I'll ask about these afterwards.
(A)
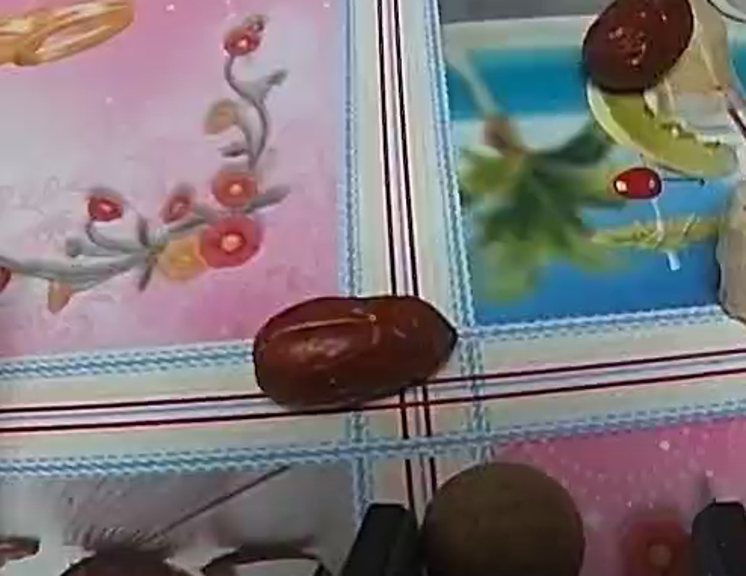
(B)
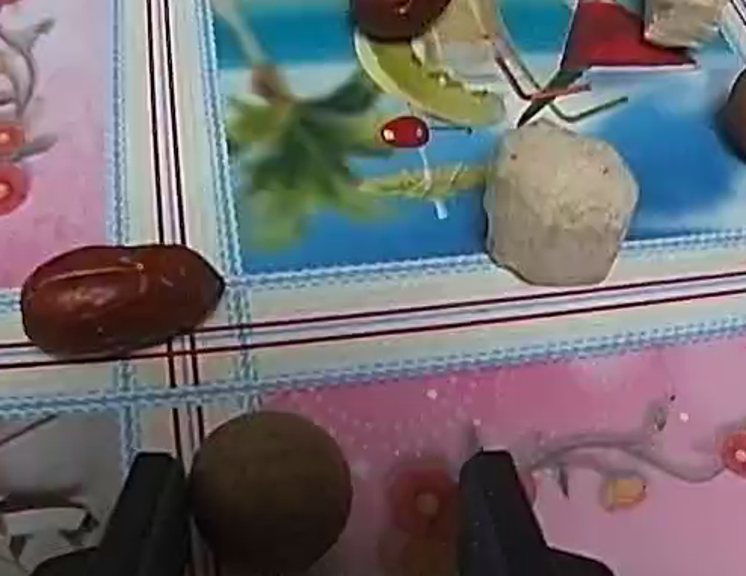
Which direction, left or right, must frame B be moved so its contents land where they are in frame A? Right
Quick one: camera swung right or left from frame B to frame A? Left
